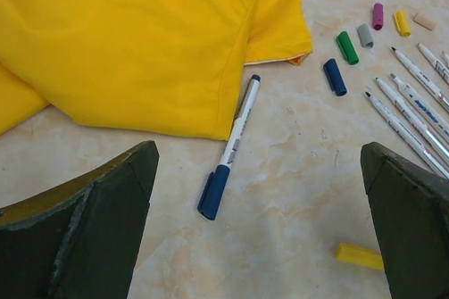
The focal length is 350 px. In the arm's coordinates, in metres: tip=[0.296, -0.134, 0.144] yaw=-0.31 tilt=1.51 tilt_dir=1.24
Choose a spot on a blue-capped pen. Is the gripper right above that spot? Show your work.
Blue-capped pen: at (211, 199)
Going straight down, the gripper lands at: (211, 237)
Offset right in the image: about -0.004 m
Offset up in the image: about 0.024 m
Image right, in the arm's axes = (cos(yaw), sin(yaw)) = (cos(-0.31), sin(-0.31)) = (0.952, -0.305)
Image up, in the arm's axes = (-sin(yaw), cos(yaw)) = (0.305, 0.952)
Move = offset right * image right + offset up * image up = -0.004 * (0.952, -0.305) + 0.024 * (0.305, 0.952) = (0.004, 0.024) m
Target = tip + move = (0.296, -0.134) + (0.004, 0.024) = (0.300, -0.110) m
Distance to move = sqrt(0.004^2 + 0.024^2) = 0.024 m
Lined up (within 0.02 m)? 0.024 >= 0.02, so no
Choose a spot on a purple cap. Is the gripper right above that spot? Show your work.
Purple cap: at (377, 12)
Going straight down, the gripper lands at: (211, 237)
Offset right in the image: about 0.186 m
Offset up in the image: about 0.295 m
Image right, in the arm's axes = (cos(yaw), sin(yaw)) = (cos(-0.31), sin(-0.31)) = (0.952, -0.305)
Image up, in the arm's axes = (-sin(yaw), cos(yaw)) = (0.305, 0.952)
Move = offset right * image right + offset up * image up = 0.186 * (0.952, -0.305) + 0.295 * (0.305, 0.952) = (0.267, 0.224) m
Target = tip + move = (0.296, -0.134) + (0.267, 0.224) = (0.563, 0.090) m
Distance to move = sqrt(0.267^2 + 0.224^2) = 0.349 m
Lined up (within 0.02 m)? 0.349 >= 0.02, so no
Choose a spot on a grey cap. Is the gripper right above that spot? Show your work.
Grey cap: at (363, 30)
Going straight down, the gripper lands at: (211, 237)
Offset right in the image: about 0.160 m
Offset up in the image: about 0.253 m
Image right, in the arm's axes = (cos(yaw), sin(yaw)) = (cos(-0.31), sin(-0.31)) = (0.952, -0.305)
Image up, in the arm's axes = (-sin(yaw), cos(yaw)) = (0.305, 0.952)
Move = offset right * image right + offset up * image up = 0.160 * (0.952, -0.305) + 0.253 * (0.305, 0.952) = (0.229, 0.192) m
Target = tip + move = (0.296, -0.134) + (0.229, 0.192) = (0.525, 0.058) m
Distance to move = sqrt(0.229^2 + 0.192^2) = 0.299 m
Lined up (within 0.02 m)? 0.299 >= 0.02, so no
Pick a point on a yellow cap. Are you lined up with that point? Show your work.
Yellow cap: at (401, 21)
Going straight down, the gripper lands at: (211, 237)
Offset right in the image: about 0.221 m
Offset up in the image: about 0.289 m
Image right, in the arm's axes = (cos(yaw), sin(yaw)) = (cos(-0.31), sin(-0.31)) = (0.952, -0.305)
Image up, in the arm's axes = (-sin(yaw), cos(yaw)) = (0.305, 0.952)
Move = offset right * image right + offset up * image up = 0.221 * (0.952, -0.305) + 0.289 * (0.305, 0.952) = (0.299, 0.208) m
Target = tip + move = (0.296, -0.134) + (0.299, 0.208) = (0.595, 0.074) m
Distance to move = sqrt(0.299^2 + 0.208^2) = 0.364 m
Lined up (within 0.02 m)? 0.364 >= 0.02, so no
